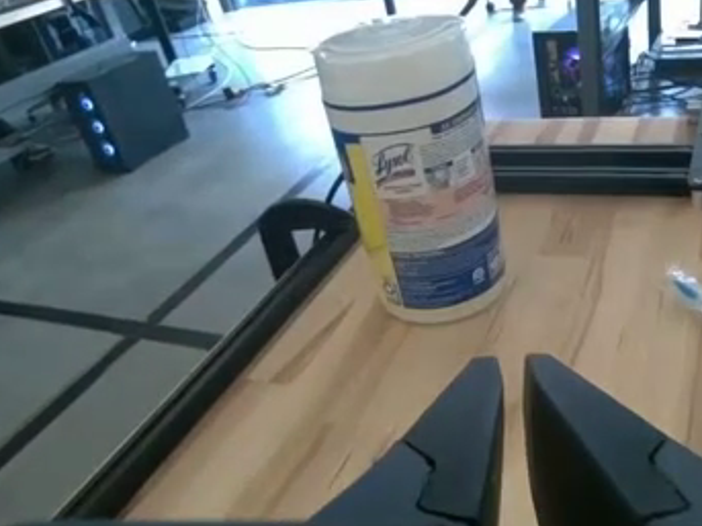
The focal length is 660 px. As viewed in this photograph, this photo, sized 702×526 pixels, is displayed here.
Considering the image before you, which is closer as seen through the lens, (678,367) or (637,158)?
(678,367)

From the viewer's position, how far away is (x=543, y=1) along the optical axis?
3.988m

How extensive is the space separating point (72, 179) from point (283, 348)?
138.05 inches

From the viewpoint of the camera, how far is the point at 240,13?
18.042 ft

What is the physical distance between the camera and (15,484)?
181.7 cm

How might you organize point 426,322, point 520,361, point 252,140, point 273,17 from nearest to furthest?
1. point 520,361
2. point 426,322
3. point 252,140
4. point 273,17

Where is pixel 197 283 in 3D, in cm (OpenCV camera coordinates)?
(-52.7, 7.2, 244.7)

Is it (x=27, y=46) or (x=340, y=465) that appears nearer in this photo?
(x=340, y=465)

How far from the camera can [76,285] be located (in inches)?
105.34

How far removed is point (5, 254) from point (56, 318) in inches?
30.90

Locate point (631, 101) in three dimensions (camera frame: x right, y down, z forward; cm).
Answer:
(105.8, -61.3, 237.0)

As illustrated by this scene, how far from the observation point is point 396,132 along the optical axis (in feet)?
1.397

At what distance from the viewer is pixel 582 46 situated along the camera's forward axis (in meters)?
1.800

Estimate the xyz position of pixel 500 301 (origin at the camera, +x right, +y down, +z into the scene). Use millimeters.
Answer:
(118, 31, 511)

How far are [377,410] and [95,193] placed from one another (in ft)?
10.802

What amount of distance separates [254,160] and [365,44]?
2.939 meters

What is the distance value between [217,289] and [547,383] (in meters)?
2.325

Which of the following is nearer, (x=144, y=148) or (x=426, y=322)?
(x=426, y=322)

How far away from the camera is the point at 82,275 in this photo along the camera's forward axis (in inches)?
107.43

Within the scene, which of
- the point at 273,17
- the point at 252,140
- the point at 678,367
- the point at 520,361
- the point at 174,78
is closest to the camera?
the point at 678,367

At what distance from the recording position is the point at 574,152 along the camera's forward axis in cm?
65.2

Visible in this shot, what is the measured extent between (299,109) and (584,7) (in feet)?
7.471

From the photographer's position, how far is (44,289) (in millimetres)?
2715
